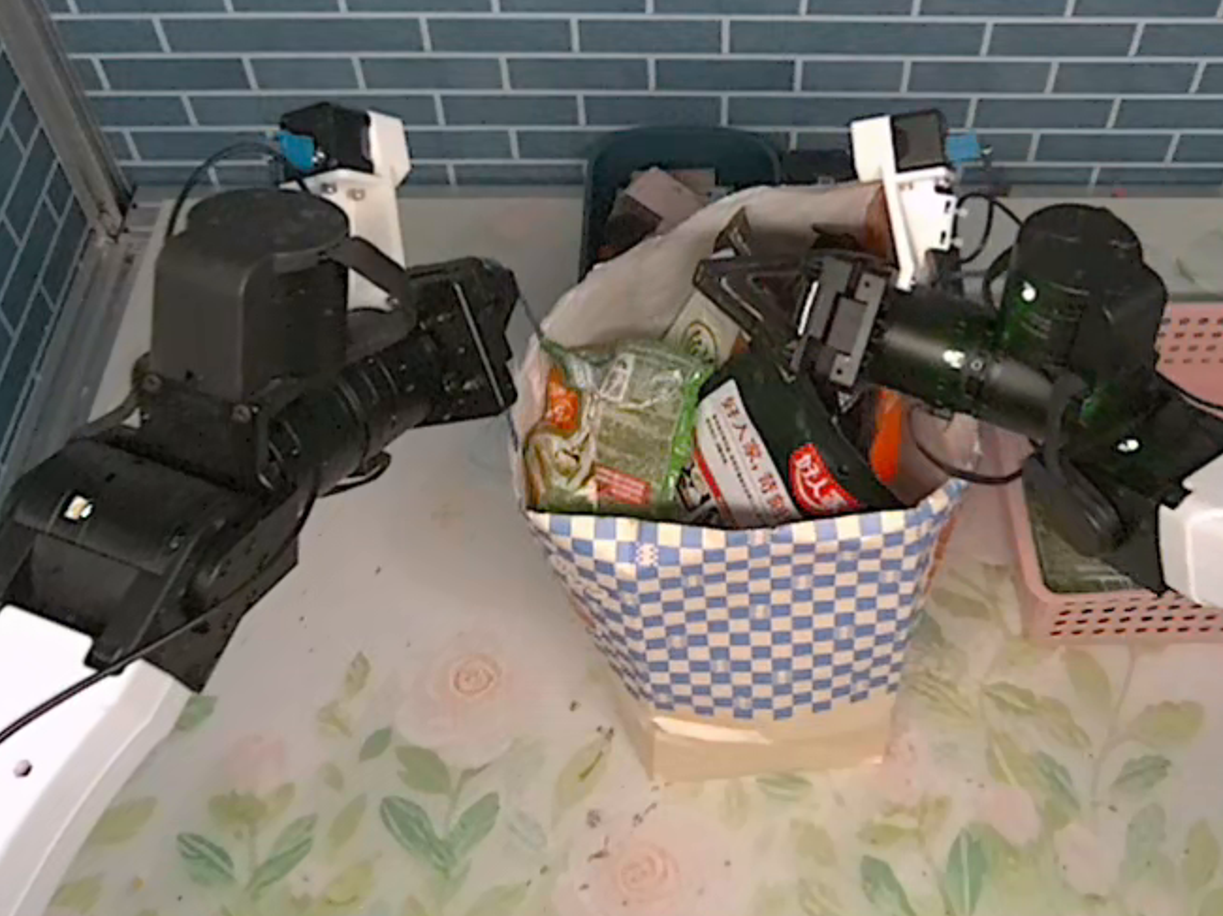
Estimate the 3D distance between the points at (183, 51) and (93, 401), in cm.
29.8
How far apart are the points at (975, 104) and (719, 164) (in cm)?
22.9
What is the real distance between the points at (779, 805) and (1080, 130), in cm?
65.2
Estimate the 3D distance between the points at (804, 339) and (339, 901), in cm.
47.3
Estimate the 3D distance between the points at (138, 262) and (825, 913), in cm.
78.8
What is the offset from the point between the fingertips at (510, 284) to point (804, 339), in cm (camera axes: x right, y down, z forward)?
14.6, 2.7, -1.3
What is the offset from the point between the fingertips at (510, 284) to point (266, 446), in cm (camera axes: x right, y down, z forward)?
-5.7, 6.2, -20.3
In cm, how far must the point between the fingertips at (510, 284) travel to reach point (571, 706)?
36.6
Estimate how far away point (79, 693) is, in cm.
42.9
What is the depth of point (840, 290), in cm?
67.5
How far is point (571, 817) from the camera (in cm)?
88.3
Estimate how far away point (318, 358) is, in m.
0.508
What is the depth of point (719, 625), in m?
0.763
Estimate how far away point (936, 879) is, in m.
0.862
